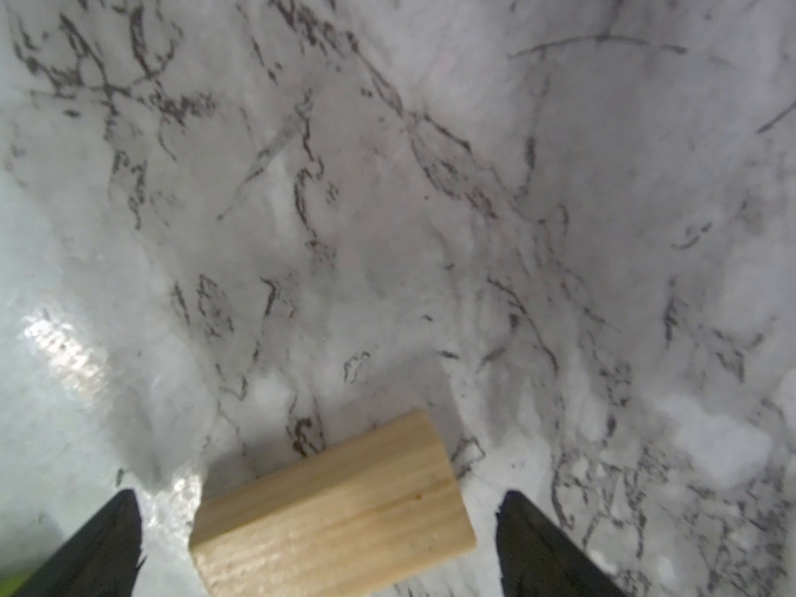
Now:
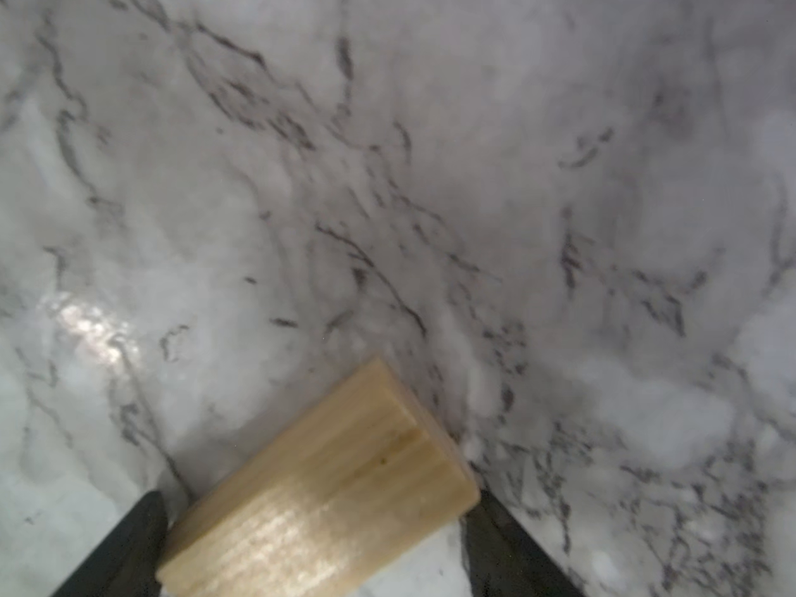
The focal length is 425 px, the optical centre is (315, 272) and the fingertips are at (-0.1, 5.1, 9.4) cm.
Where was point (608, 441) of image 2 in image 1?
[681, 464]
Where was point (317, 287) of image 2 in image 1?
[479, 327]
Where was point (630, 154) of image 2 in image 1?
[721, 242]
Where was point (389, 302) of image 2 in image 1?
[533, 343]
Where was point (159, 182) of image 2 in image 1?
[370, 233]
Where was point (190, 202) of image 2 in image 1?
[392, 251]
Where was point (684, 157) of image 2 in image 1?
[756, 248]
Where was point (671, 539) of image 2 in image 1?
[718, 547]
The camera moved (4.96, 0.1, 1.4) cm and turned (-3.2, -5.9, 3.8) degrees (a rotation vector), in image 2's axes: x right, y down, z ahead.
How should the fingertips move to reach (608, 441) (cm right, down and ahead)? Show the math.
In image 1: (681, 464)
Lens distortion: small
Corrected for the turn = (681, 464) rotated by (3.2, 5.9, -3.8) degrees = (767, 426)
Shift in x = 767 - 608 = 159 px
Pixels from centre = 767 - 315 = 452 px
Depth = (focal length * move right - pixels from centre * move ahead) / shift = (425 * 4.96 - 452 * 1.4) / 159 = (2108 - 632.8) / 159 = 1475.2 / 159 = 9.3 cm
Right of the camera: about 6.4 cm
Down from the camera: about 3.4 cm
Offset = (right, down, depth) - fingertips = (6.4, 3.4, 9.3) - (-0.1, 5.1, 9.4) = (6.5, -1.7, -0.1) cm
Between the fingers? no
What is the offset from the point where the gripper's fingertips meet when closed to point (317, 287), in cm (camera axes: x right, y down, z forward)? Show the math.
In image 1: (479, 327)
Lens distortion: small
Corrected for the turn = (479, 327) rotated by (3.2, 5.9, -3.8) degrees = (533, 292)
Shift in x = 533 - 317 = 216 px
Pixels from centre = 533 - 315 = 218 px
Depth = (focal length * move right - pixels from centre * move ahead) / shift = (425 * 4.96 - 218 * 1.4) / 216 = (2108 - 305.2) / 216 = 1802.8 / 216 = 8.3 cm
Right of the camera = (x - centre x) * depth / focal length = (317 - 315) * 8.3 / 425 = 0.0 cm
Down from the camera = (y - centre y) * depth / focal length = (287 - 272) * 8.3 / 425 = 0.3 cm
Offset = (right, down, depth) - fingertips = (0.0, 0.3, 8.3) - (-0.1, 5.1, 9.4) = (0.1, -4.8, -1.1) cm
Between the fingers? no
